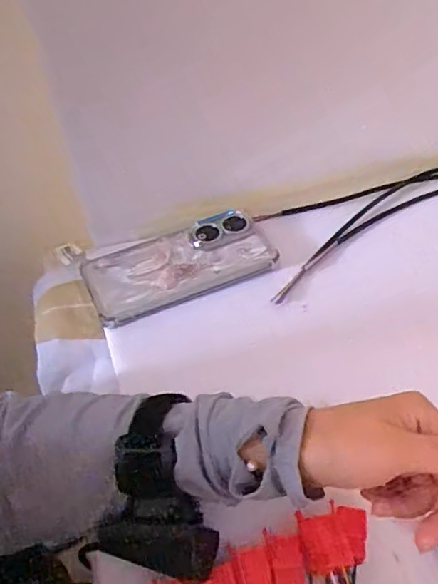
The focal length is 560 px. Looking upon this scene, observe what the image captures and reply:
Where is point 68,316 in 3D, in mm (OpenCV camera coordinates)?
(-129, 21, 483)

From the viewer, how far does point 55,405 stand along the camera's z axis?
0.367 metres

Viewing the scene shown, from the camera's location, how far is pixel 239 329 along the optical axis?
0.465 meters

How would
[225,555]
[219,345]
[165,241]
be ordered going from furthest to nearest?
[165,241]
[219,345]
[225,555]

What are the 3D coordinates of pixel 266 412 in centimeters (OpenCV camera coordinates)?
(2.6, 6.8, 31.4)

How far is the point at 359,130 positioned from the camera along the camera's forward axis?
51.9 centimetres

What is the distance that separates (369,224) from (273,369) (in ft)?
0.616

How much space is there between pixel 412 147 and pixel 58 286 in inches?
14.17

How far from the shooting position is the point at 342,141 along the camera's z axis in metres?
0.525

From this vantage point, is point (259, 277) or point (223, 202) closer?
point (259, 277)

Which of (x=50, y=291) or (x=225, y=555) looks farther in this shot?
(x=50, y=291)

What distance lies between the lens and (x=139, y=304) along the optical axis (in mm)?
471

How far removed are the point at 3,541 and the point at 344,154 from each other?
0.427 metres

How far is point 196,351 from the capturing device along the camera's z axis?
45.8cm

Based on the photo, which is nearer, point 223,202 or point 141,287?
point 141,287

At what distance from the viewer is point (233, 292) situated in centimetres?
48.3

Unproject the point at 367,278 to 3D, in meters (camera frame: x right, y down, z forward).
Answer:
(0.130, -0.012, 0.492)

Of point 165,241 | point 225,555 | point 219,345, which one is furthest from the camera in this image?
point 165,241

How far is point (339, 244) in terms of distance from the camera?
52.3cm

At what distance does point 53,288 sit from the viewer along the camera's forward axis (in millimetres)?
505

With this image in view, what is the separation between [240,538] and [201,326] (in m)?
0.175

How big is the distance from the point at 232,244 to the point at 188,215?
65mm

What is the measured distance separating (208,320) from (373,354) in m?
0.137
